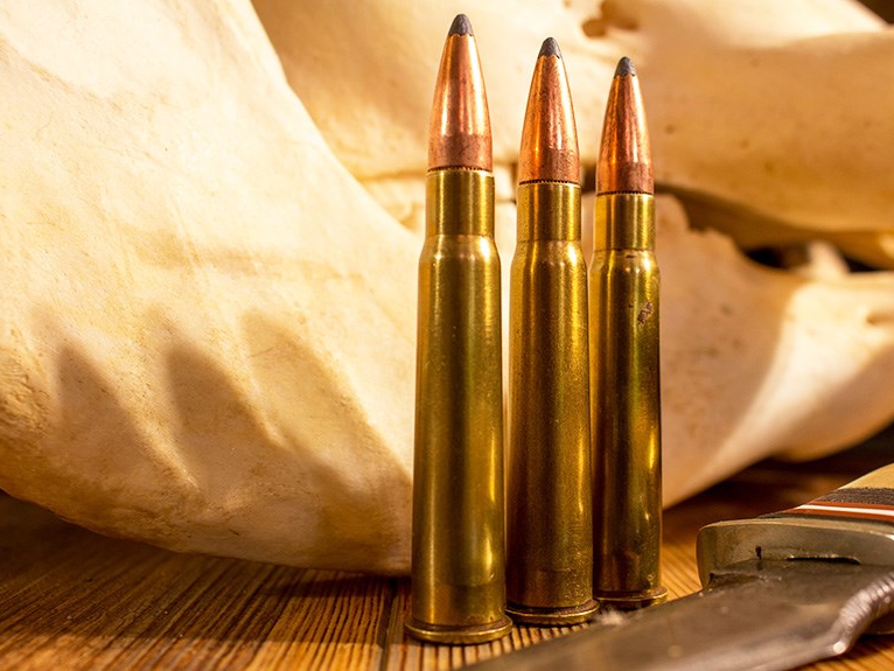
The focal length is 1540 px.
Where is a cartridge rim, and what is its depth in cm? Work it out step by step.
Location: (459, 631)
Edge pixels: (409, 631), (512, 628)
Apparent span = √((512 - 409)² + (631 - 628)²) = 103 px
True span ≈ 1.3 cm
Distance from the camera = focal length × true span / apparent span = 1540 × 1.3 / 103 = 19.4 cm
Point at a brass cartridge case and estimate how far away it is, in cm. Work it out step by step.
Location: (459, 418)
Edge pixels: (459, 169), (459, 642)
Apparent span = 642 - 169 = 473 px
True span ≈ 5.7 cm
Distance from the camera = focal length × true span / apparent span = 1540 × 5.7 / 473 = 18.6 cm
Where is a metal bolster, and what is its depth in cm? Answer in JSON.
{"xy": [836, 549], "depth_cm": 19.0}
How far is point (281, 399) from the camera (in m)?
0.21
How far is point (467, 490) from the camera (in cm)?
18.6
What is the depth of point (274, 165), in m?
0.21
